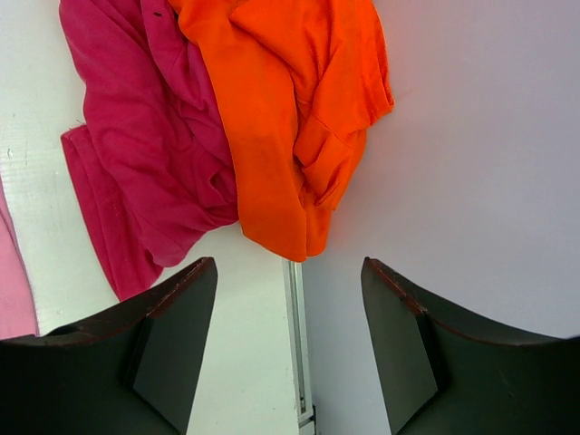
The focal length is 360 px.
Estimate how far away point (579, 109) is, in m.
0.23
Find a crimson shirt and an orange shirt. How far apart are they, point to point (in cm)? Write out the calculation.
Crimson shirt: at (136, 136), depth ≈ 28.7 cm
Orange shirt: at (281, 109), depth ≈ 29.9 cm
Difference across the image ≈ 12.0 cm
Depth difference = 29.9 - 28.7 = 1.2 cm
Distance = √(difference across the image² + depth difference²) = √(12.0² + 1.2²) = 12.1 cm
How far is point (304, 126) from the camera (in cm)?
30.9
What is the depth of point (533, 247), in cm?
26.2
